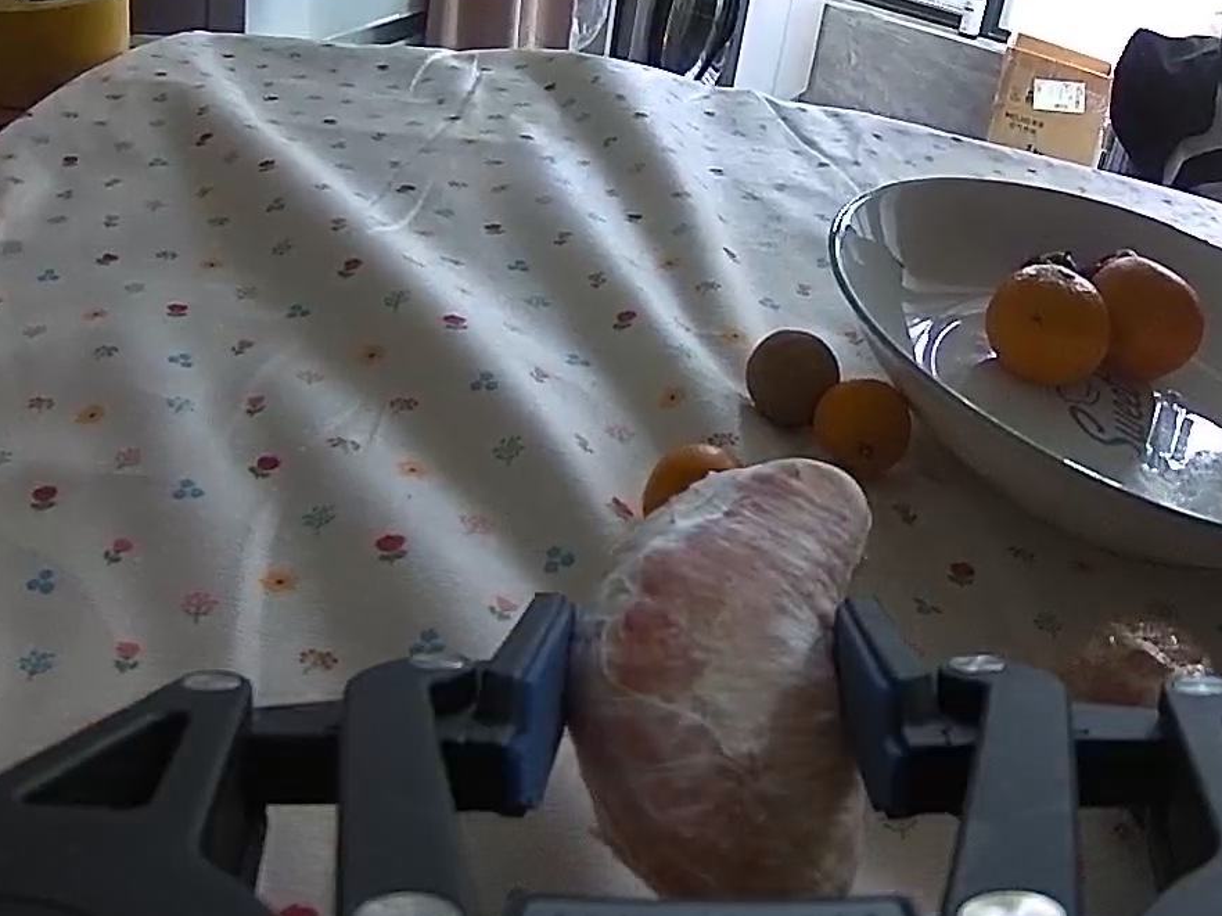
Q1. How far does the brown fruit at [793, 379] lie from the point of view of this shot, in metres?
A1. 0.277 metres

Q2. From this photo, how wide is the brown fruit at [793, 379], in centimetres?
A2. 2.2 centimetres

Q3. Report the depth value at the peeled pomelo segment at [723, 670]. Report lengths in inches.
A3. 5.0 inches

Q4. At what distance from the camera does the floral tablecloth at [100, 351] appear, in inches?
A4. 9.8 inches

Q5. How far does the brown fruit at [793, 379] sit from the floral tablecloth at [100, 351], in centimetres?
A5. 19.2 centimetres

